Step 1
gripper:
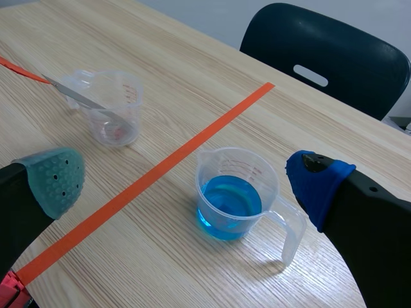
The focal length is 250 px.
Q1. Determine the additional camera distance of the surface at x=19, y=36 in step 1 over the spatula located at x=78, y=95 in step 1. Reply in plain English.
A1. The depth gap between the spatula located at x=78, y=95 in step 1 and the farther surface at x=19, y=36 in step 1 is 239 mm.

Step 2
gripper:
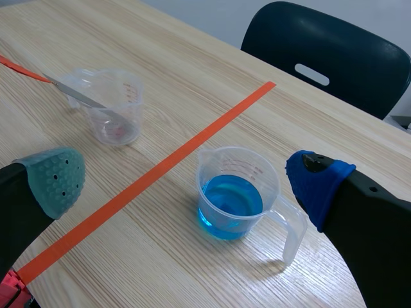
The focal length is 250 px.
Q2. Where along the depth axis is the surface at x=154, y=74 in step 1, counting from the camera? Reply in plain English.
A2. Looking through the camera, the surface at x=154, y=74 in step 1 is about 534 mm away.

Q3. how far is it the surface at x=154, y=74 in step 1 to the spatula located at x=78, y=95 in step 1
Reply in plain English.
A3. Straight-line distance, the surface at x=154, y=74 in step 1 to the spatula located at x=78, y=95 in step 1: 231 mm.

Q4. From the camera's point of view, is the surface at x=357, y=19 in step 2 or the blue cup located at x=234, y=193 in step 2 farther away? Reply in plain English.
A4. Given the blue cup located at x=234, y=193 in step 2 and the surface at x=357, y=19 in step 2, the farther one from the lens is the surface at x=357, y=19 in step 2.

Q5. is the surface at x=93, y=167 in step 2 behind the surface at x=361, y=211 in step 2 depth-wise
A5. Yes.

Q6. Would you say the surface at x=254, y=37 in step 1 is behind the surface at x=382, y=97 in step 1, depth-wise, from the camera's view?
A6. Yes.

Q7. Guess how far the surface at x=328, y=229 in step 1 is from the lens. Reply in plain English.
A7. Looking through the camera, the surface at x=328, y=229 in step 1 is about 93 mm away.

